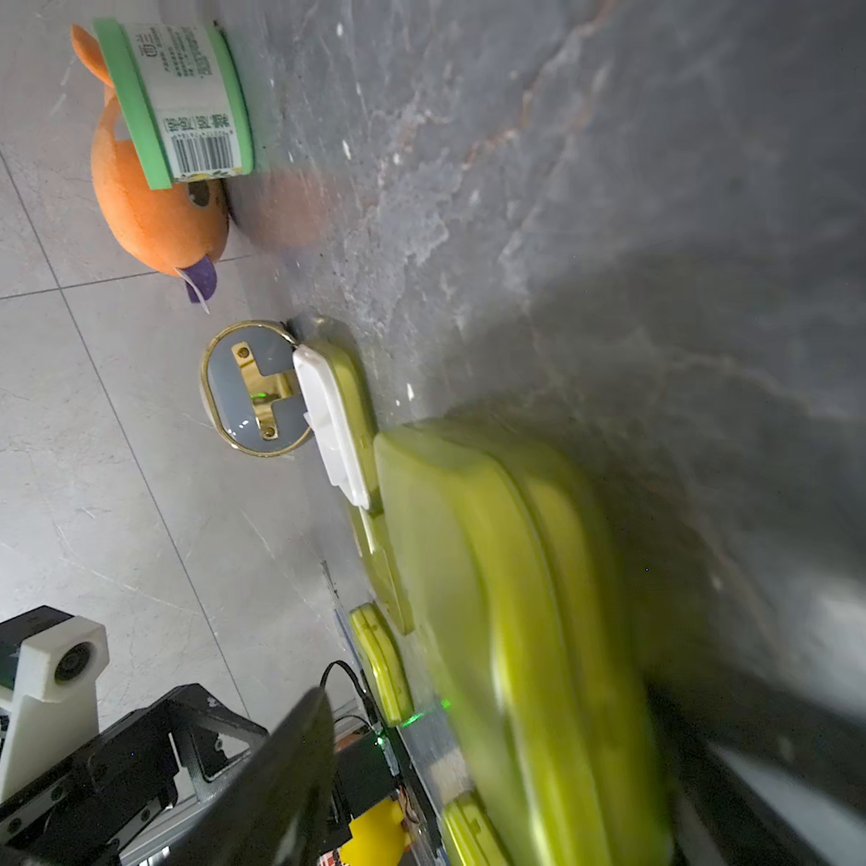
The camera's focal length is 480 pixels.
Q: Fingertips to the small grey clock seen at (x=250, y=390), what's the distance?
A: approx. 26.4 cm
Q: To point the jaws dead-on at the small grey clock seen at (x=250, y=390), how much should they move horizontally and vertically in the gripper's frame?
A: 14.9 cm left; 2.4 cm down
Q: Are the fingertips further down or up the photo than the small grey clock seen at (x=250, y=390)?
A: down
